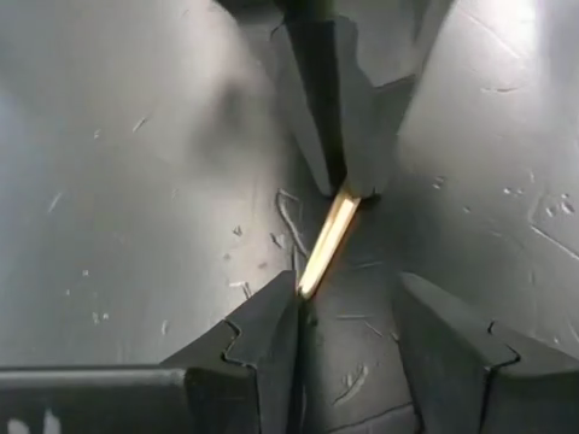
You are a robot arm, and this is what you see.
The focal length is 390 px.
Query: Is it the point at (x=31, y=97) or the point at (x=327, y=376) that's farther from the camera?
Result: the point at (x=31, y=97)
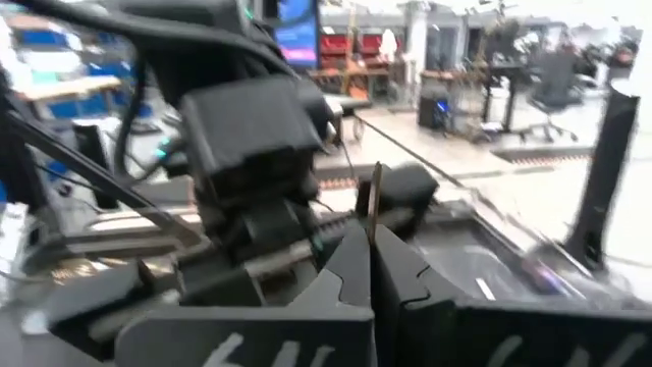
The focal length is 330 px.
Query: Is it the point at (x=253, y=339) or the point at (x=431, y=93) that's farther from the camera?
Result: the point at (x=431, y=93)
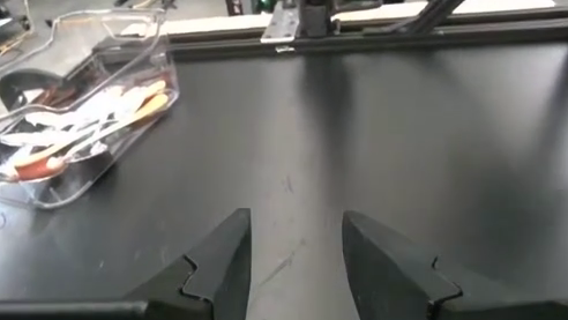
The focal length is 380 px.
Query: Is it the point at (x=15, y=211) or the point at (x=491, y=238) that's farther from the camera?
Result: the point at (x=15, y=211)
